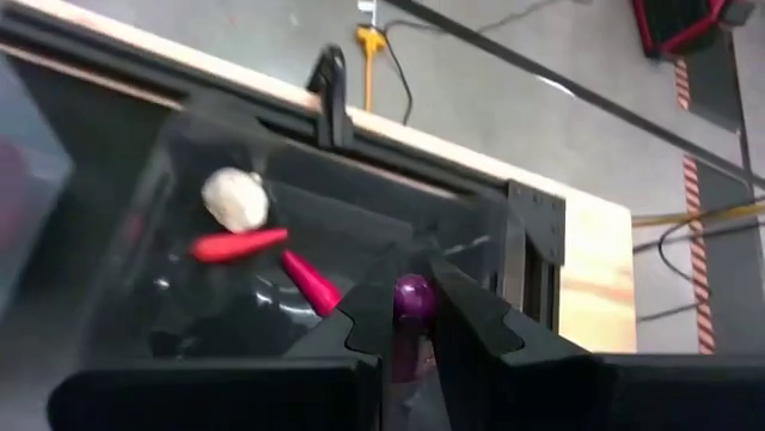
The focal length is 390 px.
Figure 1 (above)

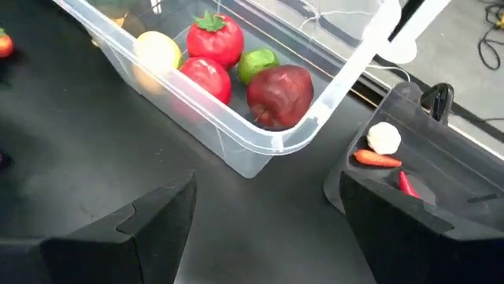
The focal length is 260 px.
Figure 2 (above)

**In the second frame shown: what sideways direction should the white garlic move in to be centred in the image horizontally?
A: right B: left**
B

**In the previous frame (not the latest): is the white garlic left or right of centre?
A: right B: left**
B

